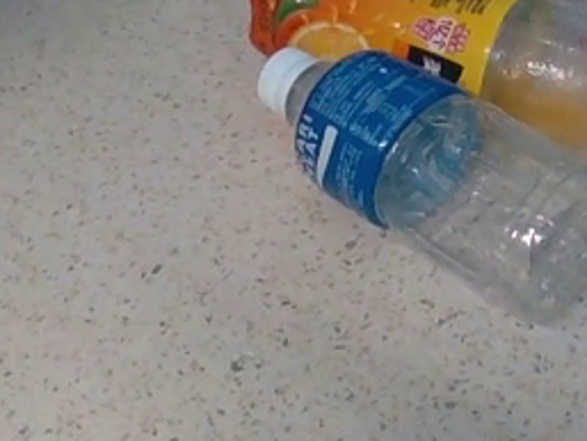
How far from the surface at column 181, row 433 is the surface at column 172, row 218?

~11.0 cm

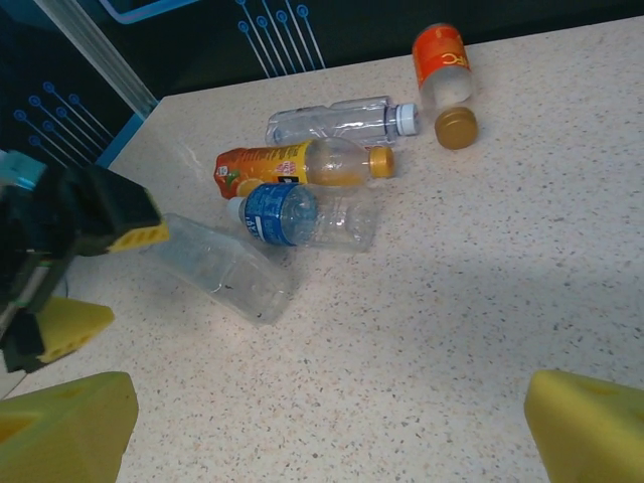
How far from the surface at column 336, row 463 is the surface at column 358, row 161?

~26.6 cm

